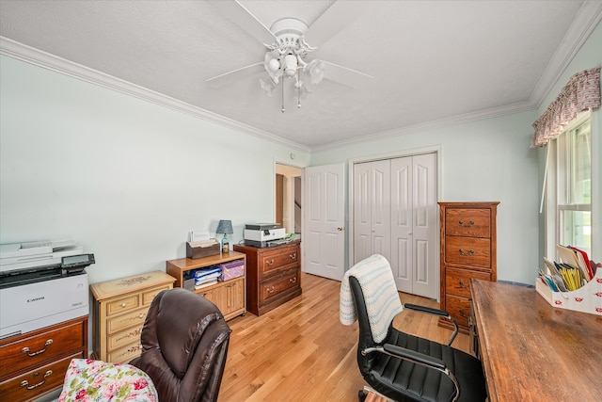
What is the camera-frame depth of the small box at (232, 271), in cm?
255.3
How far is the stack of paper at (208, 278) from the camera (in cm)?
234.8
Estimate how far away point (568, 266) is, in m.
1.22
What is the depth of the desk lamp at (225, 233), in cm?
274.2
